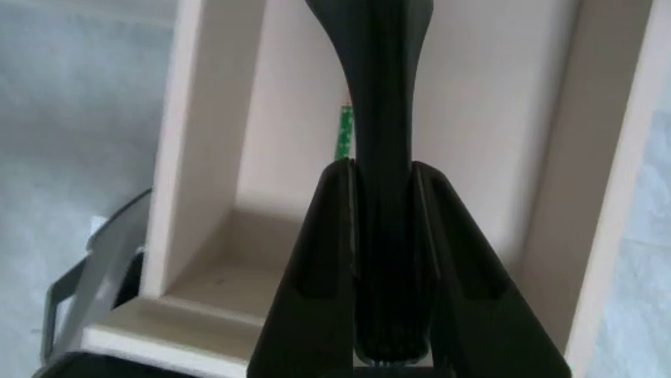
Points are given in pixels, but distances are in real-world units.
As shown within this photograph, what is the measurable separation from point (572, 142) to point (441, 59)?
6.47 inches

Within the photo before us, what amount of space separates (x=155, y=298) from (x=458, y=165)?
0.33m

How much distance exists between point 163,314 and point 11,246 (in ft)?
3.04

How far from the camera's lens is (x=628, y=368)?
2.781ft

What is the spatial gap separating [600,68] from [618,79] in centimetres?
4.3

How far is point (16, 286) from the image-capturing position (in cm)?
103.8

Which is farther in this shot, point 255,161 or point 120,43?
point 120,43

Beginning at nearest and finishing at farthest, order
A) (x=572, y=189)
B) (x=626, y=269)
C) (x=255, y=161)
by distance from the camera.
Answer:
(x=572, y=189) < (x=255, y=161) < (x=626, y=269)

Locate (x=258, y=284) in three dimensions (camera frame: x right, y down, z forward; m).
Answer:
(-0.081, 0.101, 0.440)

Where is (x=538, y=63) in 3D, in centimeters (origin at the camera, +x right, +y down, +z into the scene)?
(22.4, -13.9, 44.3)

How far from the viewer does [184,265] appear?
0.38 meters

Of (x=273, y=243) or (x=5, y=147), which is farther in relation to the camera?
(x=5, y=147)

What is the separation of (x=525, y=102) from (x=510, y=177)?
0.09 metres

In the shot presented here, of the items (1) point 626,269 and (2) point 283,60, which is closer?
(2) point 283,60

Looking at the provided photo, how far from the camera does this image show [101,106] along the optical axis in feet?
3.15

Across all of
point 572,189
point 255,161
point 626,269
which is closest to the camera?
point 572,189

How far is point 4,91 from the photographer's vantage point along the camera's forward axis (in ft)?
3.25

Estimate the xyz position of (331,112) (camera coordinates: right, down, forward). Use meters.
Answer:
(-0.004, -0.088, 0.475)

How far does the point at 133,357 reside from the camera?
1.048ft

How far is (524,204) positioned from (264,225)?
298 mm

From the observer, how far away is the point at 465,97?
1.497ft

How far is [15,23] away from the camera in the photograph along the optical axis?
96.5cm

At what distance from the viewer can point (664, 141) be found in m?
0.77
